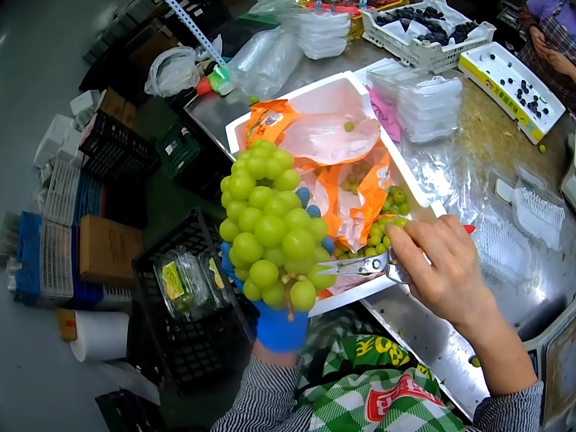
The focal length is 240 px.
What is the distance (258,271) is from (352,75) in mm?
538

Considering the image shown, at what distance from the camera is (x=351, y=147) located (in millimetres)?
523

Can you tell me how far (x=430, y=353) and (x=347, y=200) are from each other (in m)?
0.433

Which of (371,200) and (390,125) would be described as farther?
(390,125)

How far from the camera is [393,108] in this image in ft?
1.947

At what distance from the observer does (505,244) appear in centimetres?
40.8

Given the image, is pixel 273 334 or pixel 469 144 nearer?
pixel 273 334

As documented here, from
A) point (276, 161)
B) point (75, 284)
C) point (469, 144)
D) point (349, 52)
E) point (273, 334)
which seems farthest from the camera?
point (75, 284)

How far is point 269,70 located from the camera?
0.703m

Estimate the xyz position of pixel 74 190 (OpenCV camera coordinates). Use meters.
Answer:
(-2.050, -0.270, 1.631)

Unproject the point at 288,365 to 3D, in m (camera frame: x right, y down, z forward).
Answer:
(0.000, 0.199, 0.279)

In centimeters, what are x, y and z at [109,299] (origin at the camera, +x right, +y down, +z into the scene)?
(-163.1, 73.8, 165.8)

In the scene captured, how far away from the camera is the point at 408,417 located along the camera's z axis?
0.142 meters

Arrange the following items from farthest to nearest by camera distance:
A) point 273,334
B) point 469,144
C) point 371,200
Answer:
point 469,144, point 371,200, point 273,334

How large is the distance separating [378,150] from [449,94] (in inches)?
9.55

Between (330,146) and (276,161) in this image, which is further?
(330,146)

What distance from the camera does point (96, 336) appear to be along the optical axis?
130.6 centimetres

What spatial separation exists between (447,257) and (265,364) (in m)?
0.251

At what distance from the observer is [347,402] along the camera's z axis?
0.681 ft

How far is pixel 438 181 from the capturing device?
542 millimetres

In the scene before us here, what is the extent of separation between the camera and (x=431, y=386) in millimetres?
282

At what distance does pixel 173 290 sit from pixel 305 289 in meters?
0.603

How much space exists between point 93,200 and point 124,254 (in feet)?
2.567
